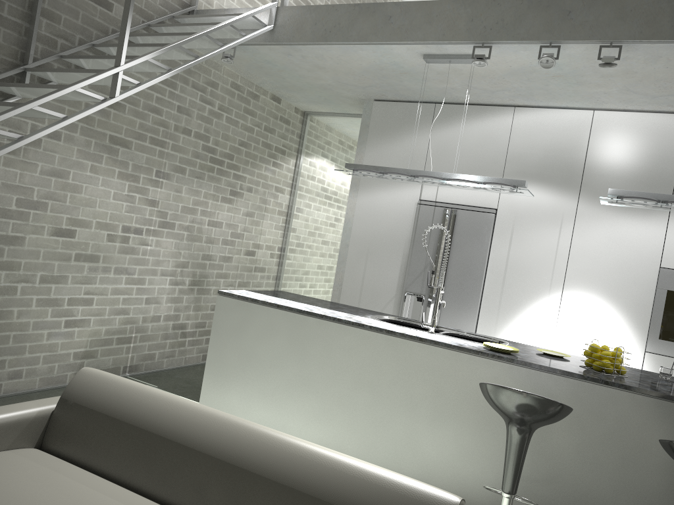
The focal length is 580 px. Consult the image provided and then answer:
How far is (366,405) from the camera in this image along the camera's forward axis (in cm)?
377

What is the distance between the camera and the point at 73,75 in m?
3.74

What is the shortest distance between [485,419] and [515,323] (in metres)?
1.96

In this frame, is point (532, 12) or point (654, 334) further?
point (654, 334)

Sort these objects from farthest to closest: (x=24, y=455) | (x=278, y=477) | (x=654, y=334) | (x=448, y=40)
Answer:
(x=654, y=334) → (x=448, y=40) → (x=24, y=455) → (x=278, y=477)

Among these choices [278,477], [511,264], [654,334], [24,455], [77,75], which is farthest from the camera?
[511,264]

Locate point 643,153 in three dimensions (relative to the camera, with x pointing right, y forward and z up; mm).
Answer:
(2549, 4857, 824)

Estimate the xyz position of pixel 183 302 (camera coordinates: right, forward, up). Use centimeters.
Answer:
(-150, 569, -48)

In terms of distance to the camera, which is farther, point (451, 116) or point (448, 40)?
point (451, 116)

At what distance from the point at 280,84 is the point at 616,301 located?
381 cm

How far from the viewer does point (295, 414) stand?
3999 millimetres

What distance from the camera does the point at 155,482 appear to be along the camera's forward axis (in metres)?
2.26

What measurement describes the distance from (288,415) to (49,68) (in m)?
2.76

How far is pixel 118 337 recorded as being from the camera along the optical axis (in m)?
5.02

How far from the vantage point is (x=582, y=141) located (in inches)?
200

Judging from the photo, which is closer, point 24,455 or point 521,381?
point 24,455

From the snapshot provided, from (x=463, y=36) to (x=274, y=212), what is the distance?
3.40m

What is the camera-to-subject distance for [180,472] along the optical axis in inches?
87.8

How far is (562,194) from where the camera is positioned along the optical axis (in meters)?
5.12

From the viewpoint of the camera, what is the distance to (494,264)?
5.34m

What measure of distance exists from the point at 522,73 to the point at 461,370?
2410mm

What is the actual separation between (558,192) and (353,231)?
199cm

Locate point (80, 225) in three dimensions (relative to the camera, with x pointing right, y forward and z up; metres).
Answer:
(-1.98, 4.50, 0.21)
